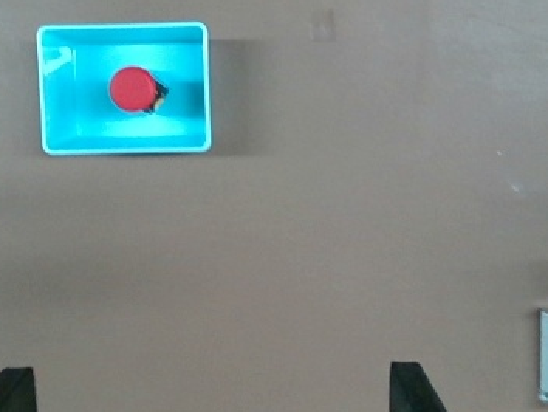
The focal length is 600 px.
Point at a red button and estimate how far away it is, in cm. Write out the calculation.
Pixel: (132, 89)
Opposite edges: (112, 78), (159, 102)
Span in the image = √((159 − 112)² + (102 − 78)²) = 53 px
Actual span ≈ 4.4 cm
Distance = focal length × actual span / span in the image = 600 × 4.4 / 53 = 49.8 cm
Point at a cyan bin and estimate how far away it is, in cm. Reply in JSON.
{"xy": [126, 30], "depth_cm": 53.0}
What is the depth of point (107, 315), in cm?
60.2
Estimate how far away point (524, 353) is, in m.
0.604
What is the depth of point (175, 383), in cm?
61.0
